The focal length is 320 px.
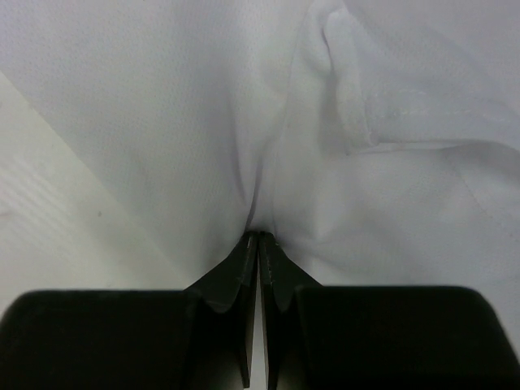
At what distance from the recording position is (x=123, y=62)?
0.11 meters

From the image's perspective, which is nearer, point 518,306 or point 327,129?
point 327,129

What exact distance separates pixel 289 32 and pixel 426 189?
0.09 meters

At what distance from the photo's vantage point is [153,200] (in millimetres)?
136

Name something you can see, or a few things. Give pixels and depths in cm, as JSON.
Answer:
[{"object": "plain white t-shirt", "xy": [163, 122], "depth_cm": 12.1}]

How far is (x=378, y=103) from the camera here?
119mm

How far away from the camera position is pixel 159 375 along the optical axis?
0.03m

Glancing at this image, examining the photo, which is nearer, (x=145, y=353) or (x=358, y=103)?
(x=145, y=353)

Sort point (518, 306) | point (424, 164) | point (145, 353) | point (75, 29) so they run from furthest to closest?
1. point (518, 306)
2. point (424, 164)
3. point (75, 29)
4. point (145, 353)

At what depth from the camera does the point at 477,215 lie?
0.464 feet

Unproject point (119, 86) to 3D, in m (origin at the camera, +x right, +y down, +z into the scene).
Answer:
(-0.050, -0.039, 0.115)

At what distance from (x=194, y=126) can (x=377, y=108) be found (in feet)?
0.23

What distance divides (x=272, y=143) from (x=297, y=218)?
0.118 ft

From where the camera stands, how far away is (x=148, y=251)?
0.15m

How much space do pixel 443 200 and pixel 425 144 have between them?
0.03m

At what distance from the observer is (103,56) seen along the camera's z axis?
0.11 meters

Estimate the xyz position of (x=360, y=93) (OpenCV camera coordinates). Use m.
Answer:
(0.039, -0.037, 0.118)

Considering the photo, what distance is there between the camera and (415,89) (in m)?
0.12
